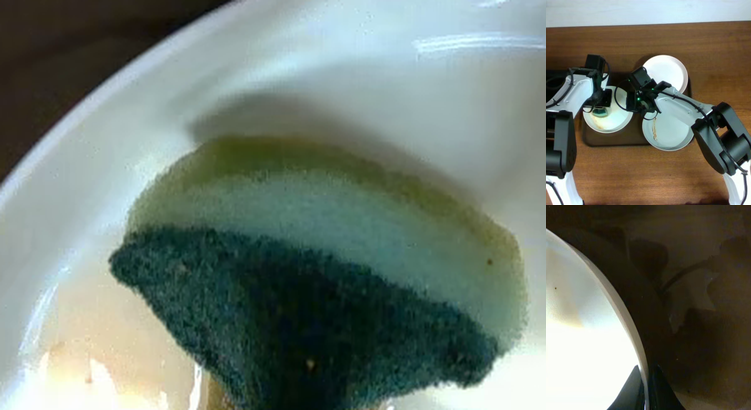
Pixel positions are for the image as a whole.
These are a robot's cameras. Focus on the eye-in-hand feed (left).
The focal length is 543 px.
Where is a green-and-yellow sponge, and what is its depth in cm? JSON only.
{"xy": [323, 287], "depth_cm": 7.7}
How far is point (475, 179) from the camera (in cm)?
8.7
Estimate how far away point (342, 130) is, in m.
0.086
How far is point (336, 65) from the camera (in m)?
0.083
